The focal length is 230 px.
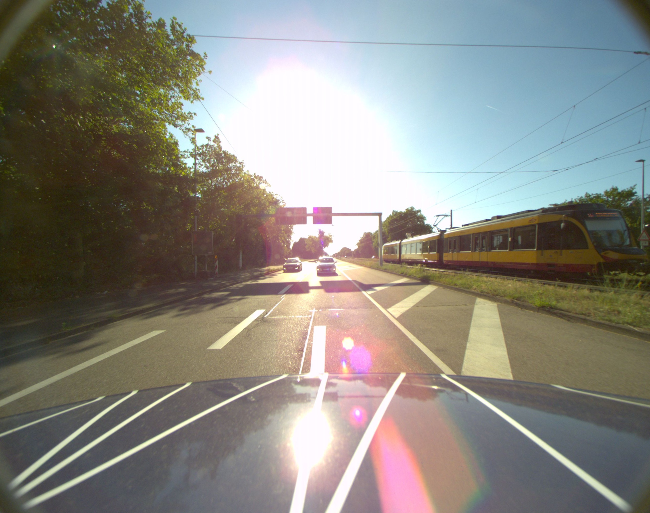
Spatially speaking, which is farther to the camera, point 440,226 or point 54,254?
point 440,226

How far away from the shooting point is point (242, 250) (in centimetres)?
3159

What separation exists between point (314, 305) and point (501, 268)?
42.6ft

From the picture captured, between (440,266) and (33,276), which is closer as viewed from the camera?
(33,276)

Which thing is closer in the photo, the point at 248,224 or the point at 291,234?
the point at 248,224

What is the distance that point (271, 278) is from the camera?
60.0 feet

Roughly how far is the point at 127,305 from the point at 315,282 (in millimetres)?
9190

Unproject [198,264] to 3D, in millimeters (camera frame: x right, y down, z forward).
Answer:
(-9617, 380, 17146)

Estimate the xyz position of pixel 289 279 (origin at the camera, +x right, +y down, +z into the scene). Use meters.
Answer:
(-2.75, 1.50, 17.11)

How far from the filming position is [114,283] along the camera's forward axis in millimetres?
10965

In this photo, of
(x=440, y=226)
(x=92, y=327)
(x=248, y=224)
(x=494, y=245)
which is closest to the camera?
(x=92, y=327)

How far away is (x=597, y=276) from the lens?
934 cm

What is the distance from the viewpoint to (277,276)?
19866 mm

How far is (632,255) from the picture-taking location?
8.59m

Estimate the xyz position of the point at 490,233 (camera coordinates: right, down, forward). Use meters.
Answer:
(10.93, -1.71, 15.21)

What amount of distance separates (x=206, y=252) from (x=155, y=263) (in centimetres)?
287

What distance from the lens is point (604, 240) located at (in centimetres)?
1032

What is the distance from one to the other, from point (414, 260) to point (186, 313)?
26.1 meters

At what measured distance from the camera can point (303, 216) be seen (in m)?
25.4

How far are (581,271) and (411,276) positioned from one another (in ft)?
23.9

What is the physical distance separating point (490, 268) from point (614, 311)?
10783 millimetres

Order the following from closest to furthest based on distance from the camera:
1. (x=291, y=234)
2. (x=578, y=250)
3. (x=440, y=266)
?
(x=578, y=250), (x=440, y=266), (x=291, y=234)

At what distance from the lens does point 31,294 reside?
7.54 metres
